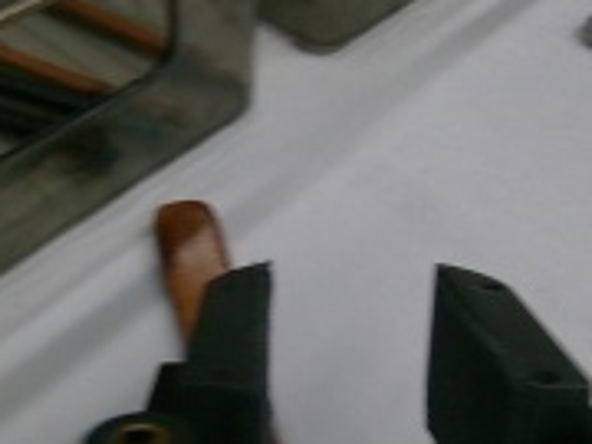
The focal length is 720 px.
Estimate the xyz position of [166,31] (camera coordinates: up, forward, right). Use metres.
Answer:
(0.045, 0.172, -0.031)

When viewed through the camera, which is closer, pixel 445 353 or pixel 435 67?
pixel 445 353

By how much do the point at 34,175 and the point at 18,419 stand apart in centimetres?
5.4

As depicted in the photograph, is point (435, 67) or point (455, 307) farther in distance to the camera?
point (435, 67)

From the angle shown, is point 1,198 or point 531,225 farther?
point 531,225

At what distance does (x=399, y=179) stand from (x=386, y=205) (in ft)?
0.038

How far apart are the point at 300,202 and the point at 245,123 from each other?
3.5 cm

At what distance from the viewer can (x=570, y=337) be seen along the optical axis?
0.567 ft

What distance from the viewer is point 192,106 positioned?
195mm

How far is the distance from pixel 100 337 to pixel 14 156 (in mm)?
44

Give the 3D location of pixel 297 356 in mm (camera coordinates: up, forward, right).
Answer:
(-31, 163, 0)

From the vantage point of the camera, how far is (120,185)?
0.190m

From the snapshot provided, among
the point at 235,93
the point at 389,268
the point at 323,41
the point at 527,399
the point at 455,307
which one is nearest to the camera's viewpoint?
the point at 527,399

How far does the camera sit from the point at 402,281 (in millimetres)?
180

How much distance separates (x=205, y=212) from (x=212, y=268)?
0.68 inches

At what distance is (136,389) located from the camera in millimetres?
155

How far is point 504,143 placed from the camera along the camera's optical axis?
217 millimetres

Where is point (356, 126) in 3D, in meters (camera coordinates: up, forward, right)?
(0.028, 0.218, 0.018)

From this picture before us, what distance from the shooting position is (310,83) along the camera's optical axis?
0.229 metres

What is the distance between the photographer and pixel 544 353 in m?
0.081

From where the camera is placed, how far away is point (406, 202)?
0.199 m

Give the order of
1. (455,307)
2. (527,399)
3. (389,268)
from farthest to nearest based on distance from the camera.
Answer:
(389,268)
(455,307)
(527,399)

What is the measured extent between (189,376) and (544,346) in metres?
0.041
